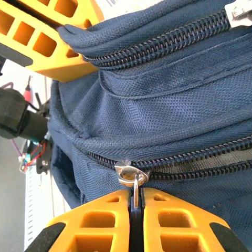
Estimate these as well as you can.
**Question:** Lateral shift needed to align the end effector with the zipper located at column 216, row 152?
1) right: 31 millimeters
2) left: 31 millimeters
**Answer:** 1

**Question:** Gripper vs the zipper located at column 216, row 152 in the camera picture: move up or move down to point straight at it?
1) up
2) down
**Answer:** 1

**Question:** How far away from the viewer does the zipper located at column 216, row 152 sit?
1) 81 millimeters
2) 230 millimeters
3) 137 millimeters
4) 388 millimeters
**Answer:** 1

